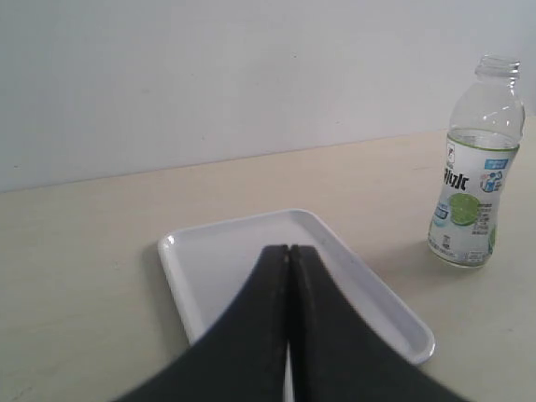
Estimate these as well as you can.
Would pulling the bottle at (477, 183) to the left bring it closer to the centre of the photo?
yes
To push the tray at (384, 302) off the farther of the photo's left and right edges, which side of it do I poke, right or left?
right
